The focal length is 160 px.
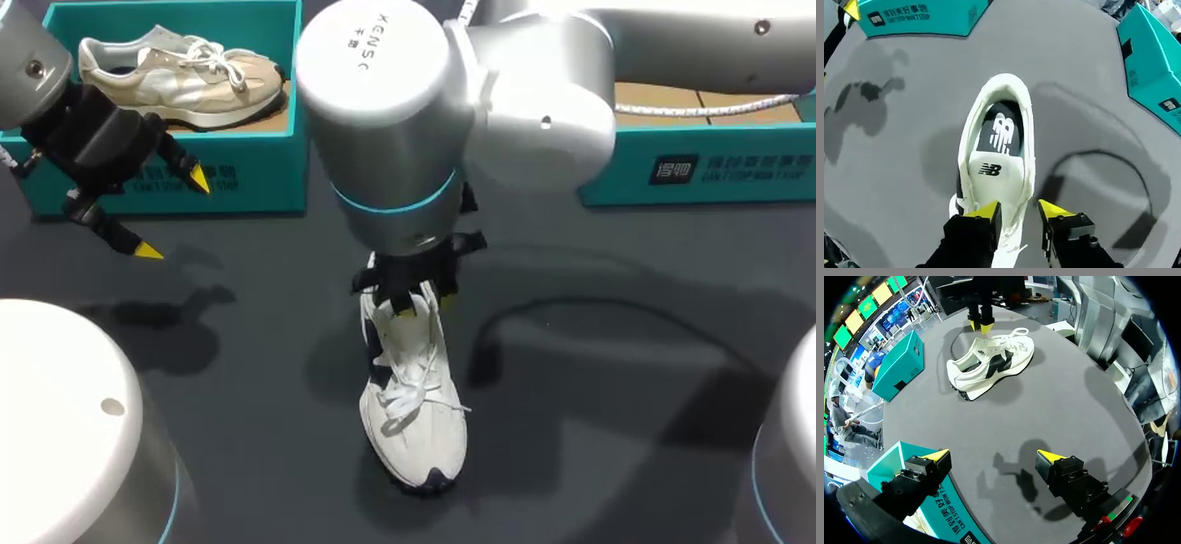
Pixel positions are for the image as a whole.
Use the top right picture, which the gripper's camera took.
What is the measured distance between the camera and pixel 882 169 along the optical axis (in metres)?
0.232

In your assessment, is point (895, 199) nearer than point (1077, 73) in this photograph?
Yes

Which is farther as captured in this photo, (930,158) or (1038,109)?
(1038,109)

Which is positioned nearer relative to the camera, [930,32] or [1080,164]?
[1080,164]

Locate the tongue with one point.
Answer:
(989, 169)

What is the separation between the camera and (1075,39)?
316 mm

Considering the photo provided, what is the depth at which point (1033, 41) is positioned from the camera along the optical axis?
0.303 meters

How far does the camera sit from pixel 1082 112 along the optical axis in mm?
275

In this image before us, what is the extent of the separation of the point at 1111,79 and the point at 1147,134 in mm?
172

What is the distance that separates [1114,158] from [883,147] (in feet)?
1.478

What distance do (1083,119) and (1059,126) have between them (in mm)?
55

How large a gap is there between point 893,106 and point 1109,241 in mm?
519

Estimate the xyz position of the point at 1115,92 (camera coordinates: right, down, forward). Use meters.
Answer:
(0.257, -0.101, 0.293)

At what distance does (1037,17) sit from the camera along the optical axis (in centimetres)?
32.3

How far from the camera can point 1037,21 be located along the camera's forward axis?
12.57 inches

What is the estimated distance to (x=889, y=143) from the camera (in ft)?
0.796

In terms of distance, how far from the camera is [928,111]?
25.9 centimetres

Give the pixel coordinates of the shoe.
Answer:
(1001, 114)

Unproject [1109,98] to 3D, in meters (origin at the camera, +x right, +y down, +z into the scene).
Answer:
(0.231, -0.082, 0.288)
